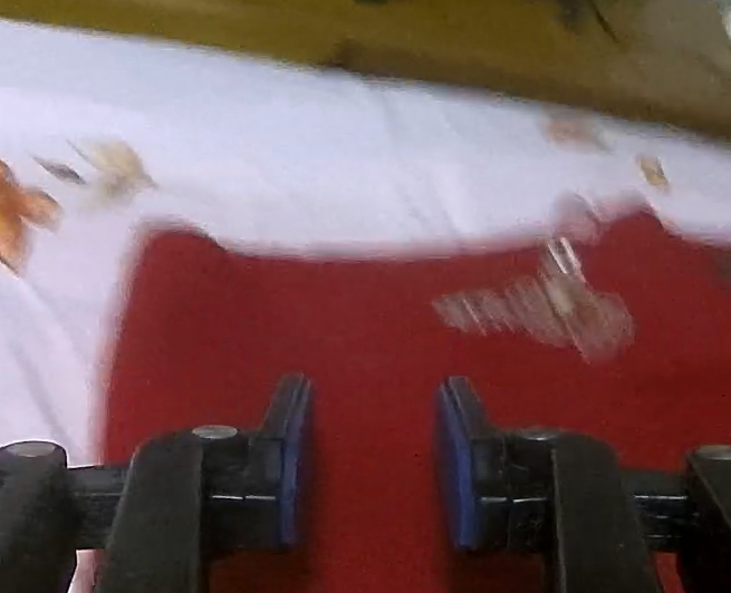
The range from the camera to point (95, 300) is 8.5 in.
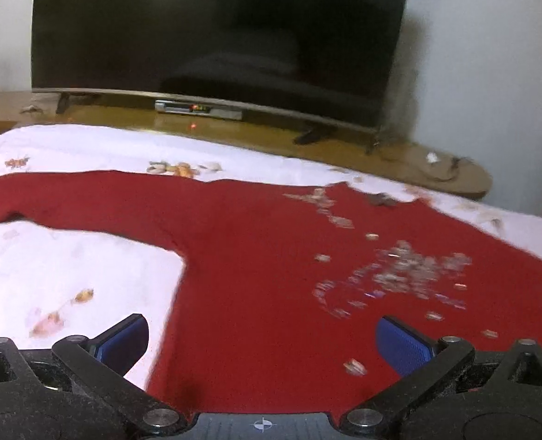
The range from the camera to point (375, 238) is 15.3 in.
